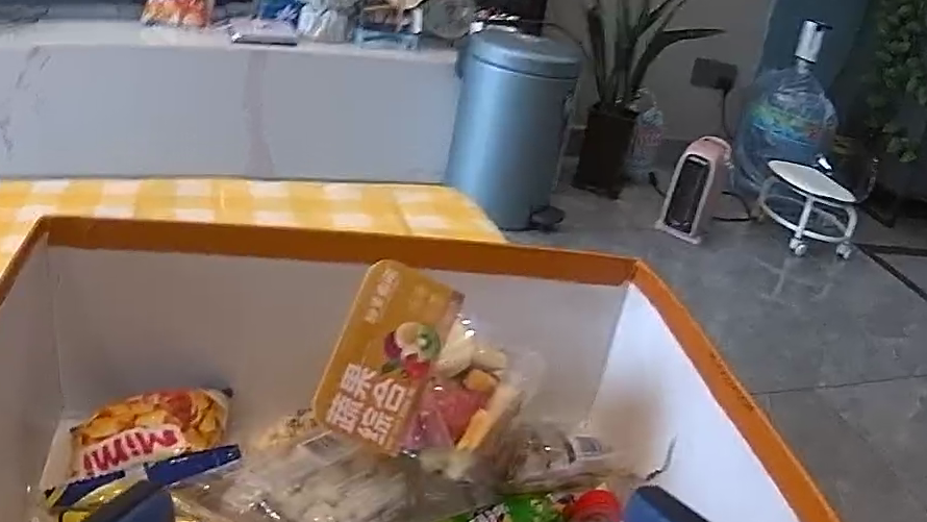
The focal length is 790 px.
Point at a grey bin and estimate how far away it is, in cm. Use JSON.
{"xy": [515, 78], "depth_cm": 152.0}
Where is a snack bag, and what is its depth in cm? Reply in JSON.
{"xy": [155, 426], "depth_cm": 31.5}
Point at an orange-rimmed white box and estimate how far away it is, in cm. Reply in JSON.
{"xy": [98, 314], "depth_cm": 34.9}
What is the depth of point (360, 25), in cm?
171.2
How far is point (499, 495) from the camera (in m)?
0.33
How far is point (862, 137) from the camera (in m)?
2.19
